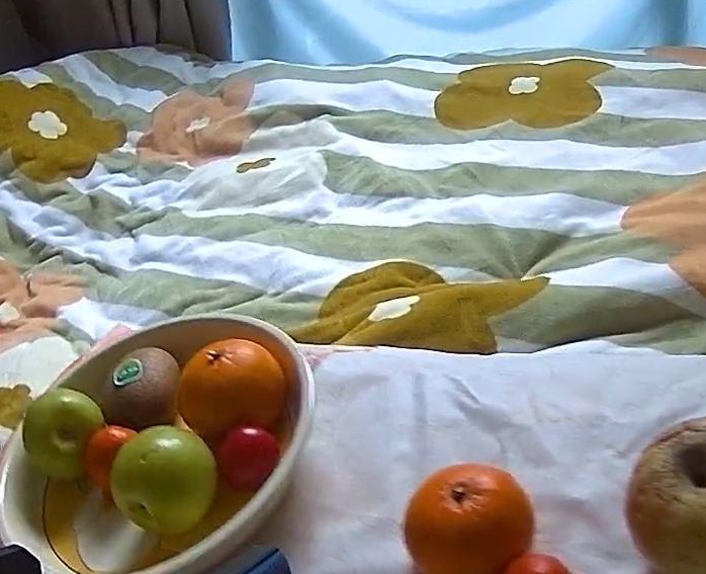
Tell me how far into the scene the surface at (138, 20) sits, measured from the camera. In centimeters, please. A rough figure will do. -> 165 cm.
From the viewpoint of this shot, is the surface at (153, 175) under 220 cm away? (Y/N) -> Y.
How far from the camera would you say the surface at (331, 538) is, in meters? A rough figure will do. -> 0.35 m.
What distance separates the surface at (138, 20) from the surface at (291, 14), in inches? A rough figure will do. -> 14 in.
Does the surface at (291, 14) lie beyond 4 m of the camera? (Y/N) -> N.
